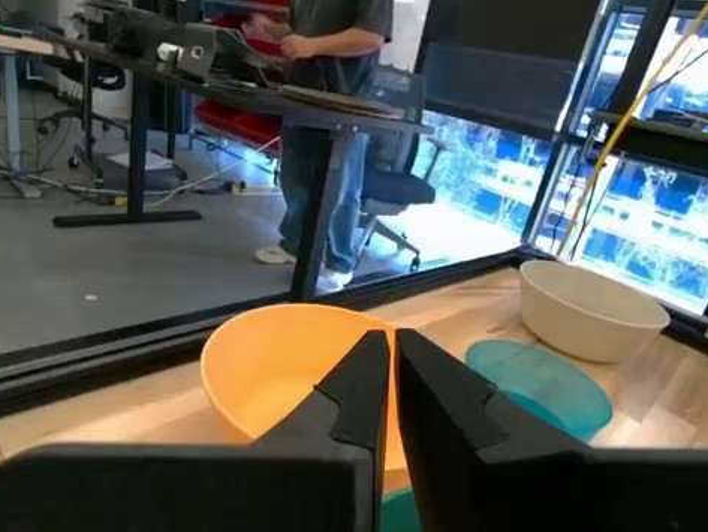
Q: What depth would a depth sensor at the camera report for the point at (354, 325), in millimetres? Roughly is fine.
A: 394 millimetres
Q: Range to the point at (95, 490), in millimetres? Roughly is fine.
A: 37 millimetres
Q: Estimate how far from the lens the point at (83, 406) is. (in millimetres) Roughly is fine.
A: 318 millimetres
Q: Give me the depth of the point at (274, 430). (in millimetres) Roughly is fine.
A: 66 millimetres
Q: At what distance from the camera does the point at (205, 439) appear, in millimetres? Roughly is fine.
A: 314 millimetres
